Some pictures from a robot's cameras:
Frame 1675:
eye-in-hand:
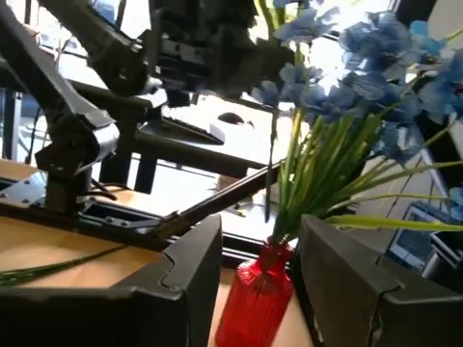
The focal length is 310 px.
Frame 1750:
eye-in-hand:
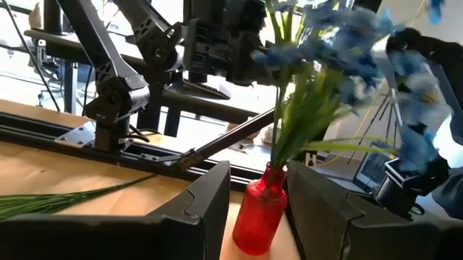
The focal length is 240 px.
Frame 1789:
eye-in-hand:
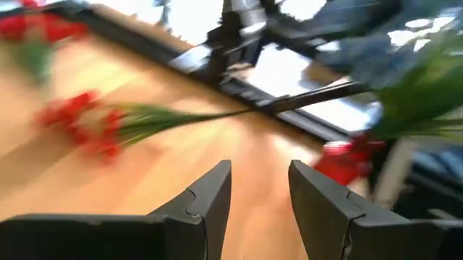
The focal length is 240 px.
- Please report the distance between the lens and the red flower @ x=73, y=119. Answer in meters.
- It's 0.31 m away.
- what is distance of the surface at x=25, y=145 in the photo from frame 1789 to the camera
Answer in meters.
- Roughly 0.27 m.
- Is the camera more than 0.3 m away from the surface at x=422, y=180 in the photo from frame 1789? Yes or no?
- yes
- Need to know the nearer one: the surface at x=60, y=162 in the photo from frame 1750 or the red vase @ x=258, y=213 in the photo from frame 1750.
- That would be the red vase @ x=258, y=213 in the photo from frame 1750.
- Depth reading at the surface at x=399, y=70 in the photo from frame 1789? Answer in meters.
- It's about 0.23 m away.
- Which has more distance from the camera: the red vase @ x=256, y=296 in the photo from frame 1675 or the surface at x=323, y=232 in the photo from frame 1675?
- The red vase @ x=256, y=296 in the photo from frame 1675, it's more distant.
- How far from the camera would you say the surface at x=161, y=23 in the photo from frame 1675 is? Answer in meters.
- It's about 0.26 m away.
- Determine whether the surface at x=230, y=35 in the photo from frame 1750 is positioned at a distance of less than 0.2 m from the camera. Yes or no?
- no
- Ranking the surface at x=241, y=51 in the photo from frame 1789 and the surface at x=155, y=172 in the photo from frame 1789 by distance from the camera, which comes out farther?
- It's the surface at x=241, y=51 in the photo from frame 1789.
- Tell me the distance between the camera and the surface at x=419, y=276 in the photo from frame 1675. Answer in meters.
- It's roughly 0.07 m from the lens.
